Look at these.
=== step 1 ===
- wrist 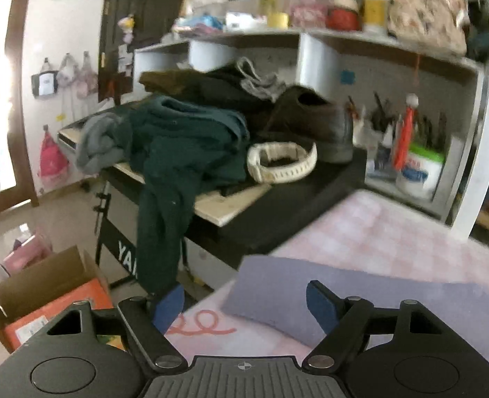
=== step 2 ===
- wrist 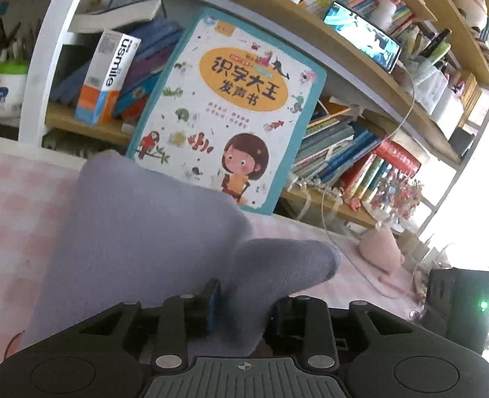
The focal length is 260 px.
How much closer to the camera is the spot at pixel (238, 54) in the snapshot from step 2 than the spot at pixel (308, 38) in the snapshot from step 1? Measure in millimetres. 151 mm
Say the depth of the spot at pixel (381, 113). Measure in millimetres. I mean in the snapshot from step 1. 548 mm
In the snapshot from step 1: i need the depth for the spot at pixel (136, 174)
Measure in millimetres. 384 mm
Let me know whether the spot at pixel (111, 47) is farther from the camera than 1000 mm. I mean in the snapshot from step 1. yes
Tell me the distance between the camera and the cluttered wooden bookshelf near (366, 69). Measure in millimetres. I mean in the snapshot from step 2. 397 mm
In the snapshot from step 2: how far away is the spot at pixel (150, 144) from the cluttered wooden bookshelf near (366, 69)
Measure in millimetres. 394 mm
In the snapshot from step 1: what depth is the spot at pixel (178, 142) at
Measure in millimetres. 308 mm
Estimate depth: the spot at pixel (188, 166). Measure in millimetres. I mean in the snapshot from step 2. 370 mm
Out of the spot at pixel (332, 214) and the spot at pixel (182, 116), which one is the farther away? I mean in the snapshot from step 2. the spot at pixel (332, 214)
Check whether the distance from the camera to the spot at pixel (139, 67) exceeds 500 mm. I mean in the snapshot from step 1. yes
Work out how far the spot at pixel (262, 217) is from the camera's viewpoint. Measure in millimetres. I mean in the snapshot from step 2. 402 mm
